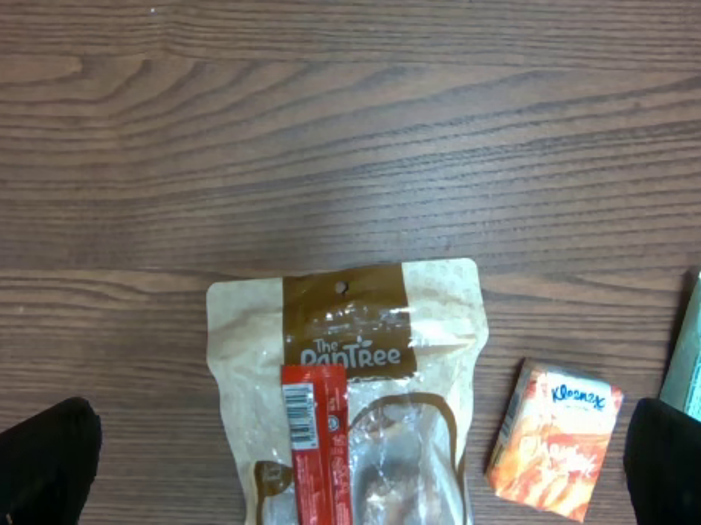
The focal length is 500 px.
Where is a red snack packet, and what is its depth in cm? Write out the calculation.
Location: (313, 385)
Opposite edges: (292, 445), (346, 443)
Size in the image = sqrt((346 - 292)^2 + (445 - 443)^2) = 54 px
Actual size ≈ 2.8 cm
Depth = focal length * actual size / size in the image = 500 * 2.8 / 54 = 25.9 cm
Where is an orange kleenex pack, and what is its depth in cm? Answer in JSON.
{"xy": [564, 405], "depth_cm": 26.4}
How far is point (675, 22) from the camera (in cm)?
29.1
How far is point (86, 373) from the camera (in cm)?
28.4
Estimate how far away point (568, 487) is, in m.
0.265
